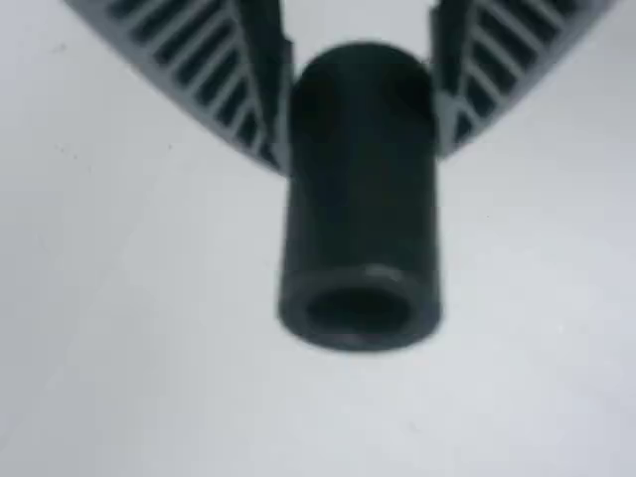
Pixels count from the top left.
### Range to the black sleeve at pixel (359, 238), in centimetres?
~8.5 centimetres

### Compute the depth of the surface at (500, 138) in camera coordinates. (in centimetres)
~30.7 centimetres

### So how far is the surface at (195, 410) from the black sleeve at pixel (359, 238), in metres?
~0.246 metres

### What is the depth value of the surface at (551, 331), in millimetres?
~309 millimetres

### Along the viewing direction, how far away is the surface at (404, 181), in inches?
~3.6 inches

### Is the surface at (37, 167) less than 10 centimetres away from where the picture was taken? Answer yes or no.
no

